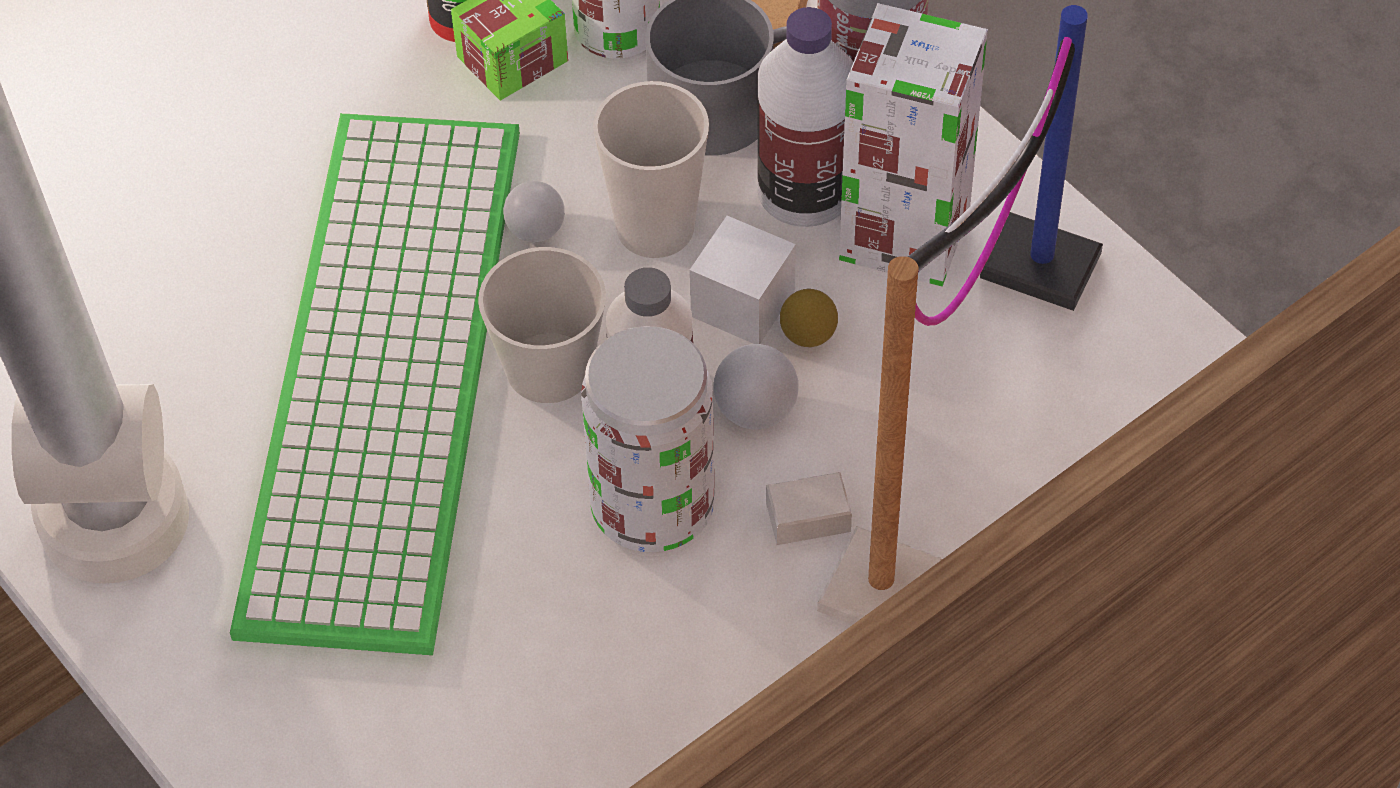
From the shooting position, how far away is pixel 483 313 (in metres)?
1.916

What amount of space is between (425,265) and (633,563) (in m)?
0.276

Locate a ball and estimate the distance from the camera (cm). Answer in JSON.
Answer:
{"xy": [808, 317], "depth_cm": 196.5}

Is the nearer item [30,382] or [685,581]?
[30,382]

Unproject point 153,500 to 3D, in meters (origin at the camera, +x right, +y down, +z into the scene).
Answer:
(-0.345, 0.067, 1.842)

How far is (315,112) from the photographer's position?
2122mm

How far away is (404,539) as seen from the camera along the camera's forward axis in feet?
6.206

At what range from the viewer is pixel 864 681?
1336mm

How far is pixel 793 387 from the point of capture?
1928 mm

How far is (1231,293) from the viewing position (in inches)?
125.41

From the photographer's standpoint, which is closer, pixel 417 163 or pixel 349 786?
pixel 349 786

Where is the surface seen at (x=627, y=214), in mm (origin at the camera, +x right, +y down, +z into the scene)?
(-50, -123, 2001)

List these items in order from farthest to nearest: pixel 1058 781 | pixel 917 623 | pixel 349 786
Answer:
pixel 349 786
pixel 1058 781
pixel 917 623

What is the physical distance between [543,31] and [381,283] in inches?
9.14

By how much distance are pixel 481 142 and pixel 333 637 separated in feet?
1.350

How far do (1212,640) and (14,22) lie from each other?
1.047 meters

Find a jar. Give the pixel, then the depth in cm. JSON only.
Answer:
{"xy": [649, 438], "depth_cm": 179.4}

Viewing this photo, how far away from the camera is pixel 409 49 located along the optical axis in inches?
84.86

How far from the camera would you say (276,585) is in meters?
1.872
